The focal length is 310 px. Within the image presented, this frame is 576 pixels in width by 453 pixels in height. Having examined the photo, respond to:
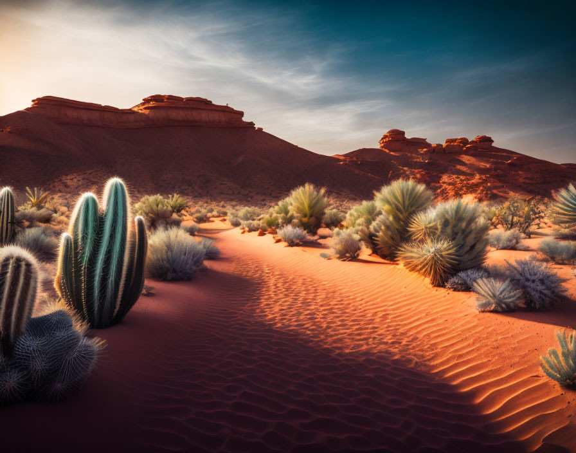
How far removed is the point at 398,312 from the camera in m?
5.98

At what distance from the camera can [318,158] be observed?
59.6 m

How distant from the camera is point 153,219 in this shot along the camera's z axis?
15.7 meters

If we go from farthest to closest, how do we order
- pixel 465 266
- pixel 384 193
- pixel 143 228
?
pixel 384 193, pixel 465 266, pixel 143 228

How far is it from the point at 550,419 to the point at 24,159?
5455 cm

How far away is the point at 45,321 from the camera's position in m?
2.86

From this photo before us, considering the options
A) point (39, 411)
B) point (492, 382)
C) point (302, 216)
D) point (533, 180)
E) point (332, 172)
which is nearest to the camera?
point (39, 411)

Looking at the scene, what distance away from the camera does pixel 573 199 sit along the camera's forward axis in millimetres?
6328

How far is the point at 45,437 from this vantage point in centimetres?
216

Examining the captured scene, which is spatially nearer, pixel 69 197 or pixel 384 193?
pixel 384 193

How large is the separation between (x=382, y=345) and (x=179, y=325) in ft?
10.3

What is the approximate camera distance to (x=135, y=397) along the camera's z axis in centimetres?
291

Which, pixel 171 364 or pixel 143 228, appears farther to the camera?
pixel 143 228

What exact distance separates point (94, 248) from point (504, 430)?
4996 mm

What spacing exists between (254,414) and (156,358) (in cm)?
149

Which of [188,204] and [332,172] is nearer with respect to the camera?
[188,204]

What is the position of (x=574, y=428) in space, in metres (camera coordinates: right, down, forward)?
(2.59, 1.83, 2.78)

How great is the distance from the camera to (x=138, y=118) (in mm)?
58438

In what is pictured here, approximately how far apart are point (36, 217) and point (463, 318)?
48.1 ft

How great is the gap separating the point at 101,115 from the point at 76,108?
3.93m

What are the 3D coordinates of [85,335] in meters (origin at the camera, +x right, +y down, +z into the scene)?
(-2.50, 1.35, 3.81)

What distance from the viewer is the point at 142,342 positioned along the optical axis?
3.94 meters

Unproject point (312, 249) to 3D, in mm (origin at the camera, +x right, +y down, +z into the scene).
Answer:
(952, 902, 12164)
